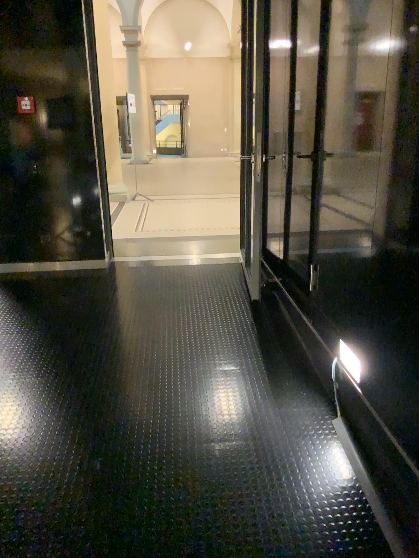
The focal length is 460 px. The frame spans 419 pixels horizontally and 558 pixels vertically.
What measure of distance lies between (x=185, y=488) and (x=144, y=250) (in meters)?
3.19

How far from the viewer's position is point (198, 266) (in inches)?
176

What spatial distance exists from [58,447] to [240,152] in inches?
104

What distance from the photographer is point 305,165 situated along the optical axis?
3.66 metres

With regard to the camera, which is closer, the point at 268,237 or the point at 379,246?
the point at 379,246

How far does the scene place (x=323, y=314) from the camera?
2.54 metres

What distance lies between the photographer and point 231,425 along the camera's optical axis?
2.26 m

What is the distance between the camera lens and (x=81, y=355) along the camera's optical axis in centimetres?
291

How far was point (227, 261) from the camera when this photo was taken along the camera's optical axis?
4551mm

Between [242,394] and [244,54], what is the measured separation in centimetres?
259

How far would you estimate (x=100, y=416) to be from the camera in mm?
2346

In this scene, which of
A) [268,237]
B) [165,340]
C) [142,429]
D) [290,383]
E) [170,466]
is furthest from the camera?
[268,237]

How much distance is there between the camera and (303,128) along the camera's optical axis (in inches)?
141

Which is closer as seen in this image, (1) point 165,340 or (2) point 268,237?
(1) point 165,340

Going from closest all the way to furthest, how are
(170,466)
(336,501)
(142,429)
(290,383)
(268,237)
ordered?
(336,501) < (170,466) < (142,429) < (290,383) < (268,237)

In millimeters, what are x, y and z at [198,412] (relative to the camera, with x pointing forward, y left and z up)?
(2361, 51, -710)

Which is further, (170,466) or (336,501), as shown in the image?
(170,466)

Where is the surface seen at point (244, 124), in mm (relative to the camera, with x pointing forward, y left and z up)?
(3689, -285, 1186)

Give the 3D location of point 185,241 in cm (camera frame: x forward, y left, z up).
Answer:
(495, 25, 33)

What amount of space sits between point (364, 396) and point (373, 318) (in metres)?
0.34

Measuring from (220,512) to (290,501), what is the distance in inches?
11.1

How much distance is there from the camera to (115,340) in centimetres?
308

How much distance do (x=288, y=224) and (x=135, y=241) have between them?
1.83 metres
